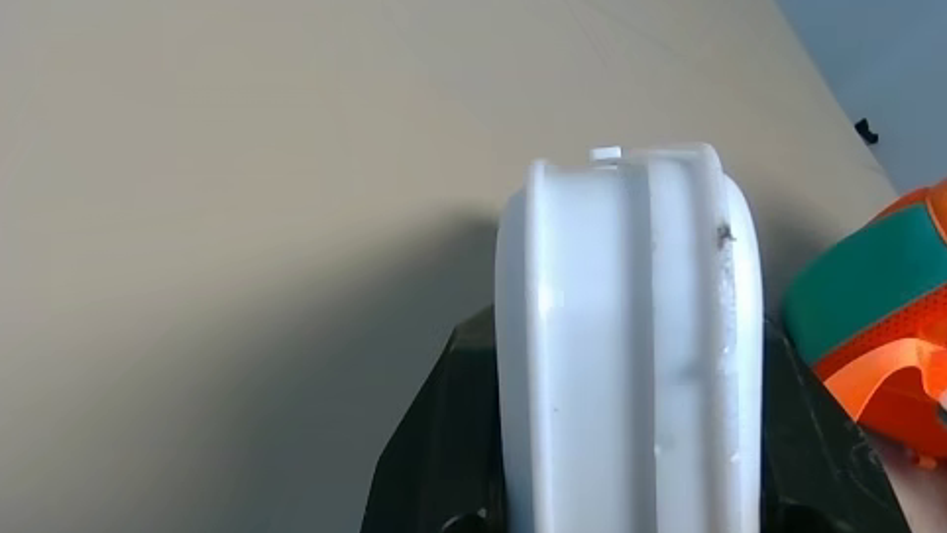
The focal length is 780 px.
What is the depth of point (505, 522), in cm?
8.5
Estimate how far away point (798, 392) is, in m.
0.095
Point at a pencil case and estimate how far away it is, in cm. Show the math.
Position in the image: (623, 368)
Opposite edges: (500, 393), (761, 393)
Apparent span = 761 - 500 = 261 px
Real span ≈ 2.8 cm
Distance from the camera = focal length * real span / apparent span = 780 * 2.8 / 261 = 8.4 cm
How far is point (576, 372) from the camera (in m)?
0.083
